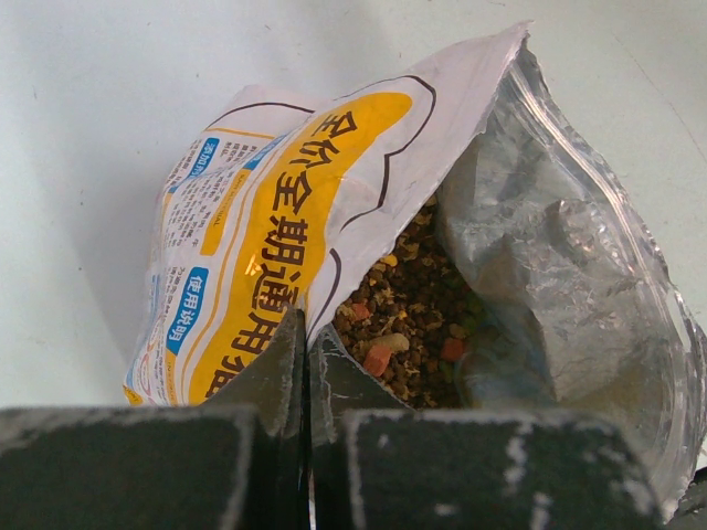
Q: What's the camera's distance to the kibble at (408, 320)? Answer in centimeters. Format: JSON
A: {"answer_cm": 28.6}
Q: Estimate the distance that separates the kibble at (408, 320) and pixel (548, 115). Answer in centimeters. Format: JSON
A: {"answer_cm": 14.4}
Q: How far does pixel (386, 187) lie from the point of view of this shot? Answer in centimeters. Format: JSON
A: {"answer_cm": 14.8}
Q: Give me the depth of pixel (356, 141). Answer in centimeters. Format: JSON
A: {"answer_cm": 16.6}
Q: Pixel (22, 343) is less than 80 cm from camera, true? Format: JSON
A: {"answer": true}
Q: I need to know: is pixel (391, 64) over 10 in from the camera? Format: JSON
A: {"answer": true}
